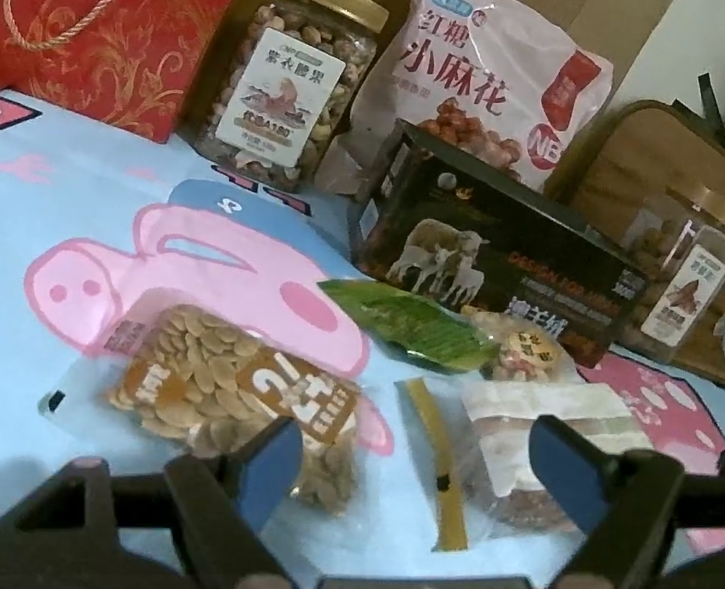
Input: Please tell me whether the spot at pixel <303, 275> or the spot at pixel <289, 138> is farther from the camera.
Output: spot at pixel <289, 138>
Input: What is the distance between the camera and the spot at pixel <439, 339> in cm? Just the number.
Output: 28
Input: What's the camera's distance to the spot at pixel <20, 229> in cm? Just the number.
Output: 20
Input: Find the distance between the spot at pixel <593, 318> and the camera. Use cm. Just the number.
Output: 36
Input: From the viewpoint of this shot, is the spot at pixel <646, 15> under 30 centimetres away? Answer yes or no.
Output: No.
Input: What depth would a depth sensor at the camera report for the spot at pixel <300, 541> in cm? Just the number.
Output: 15
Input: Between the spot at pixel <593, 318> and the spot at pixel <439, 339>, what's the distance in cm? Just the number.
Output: 15
